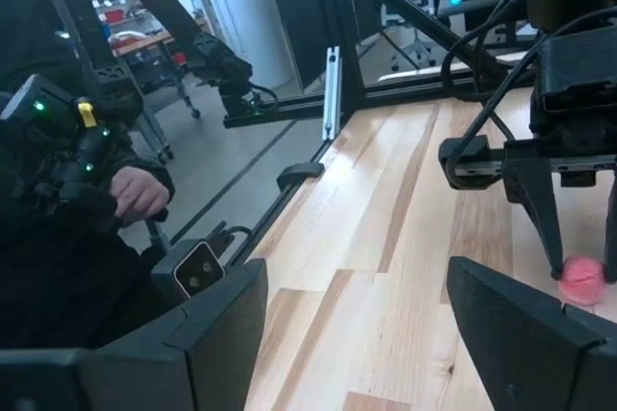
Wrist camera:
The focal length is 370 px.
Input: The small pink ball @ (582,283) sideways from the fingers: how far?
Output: Looks like 14.6 centimeters right.
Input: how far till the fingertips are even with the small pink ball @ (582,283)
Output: That'd be 9.7 centimeters.
